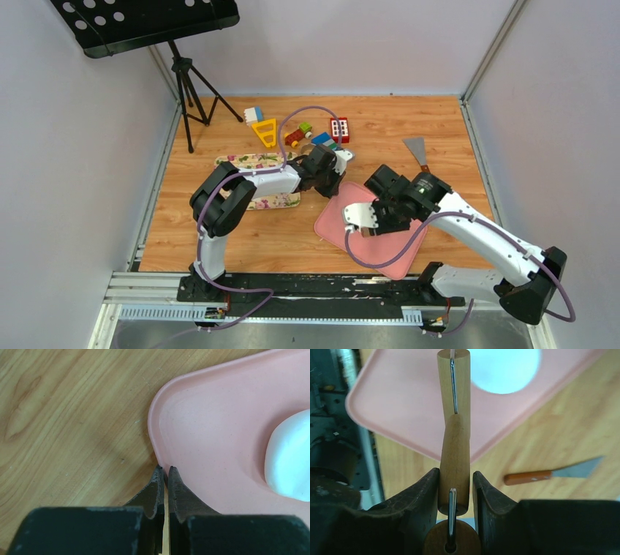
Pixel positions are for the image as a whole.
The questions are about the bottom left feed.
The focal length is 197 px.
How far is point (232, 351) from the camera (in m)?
0.152
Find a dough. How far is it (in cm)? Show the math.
Position in the image: (304, 455)
Edge pixels: (300, 411), (306, 502)
Size in pixels = sqrt((306 - 300)**2 + (502 - 411)**2) = 91 px
Actual size ~ 7.8 cm
Distance from the camera = focal length * actual size / size in pixels = 197 * 7.8 / 91 = 16.9 cm
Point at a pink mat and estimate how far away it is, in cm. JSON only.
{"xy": [228, 396], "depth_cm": 15.4}
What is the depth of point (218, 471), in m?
0.163
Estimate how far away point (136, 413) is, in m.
0.146
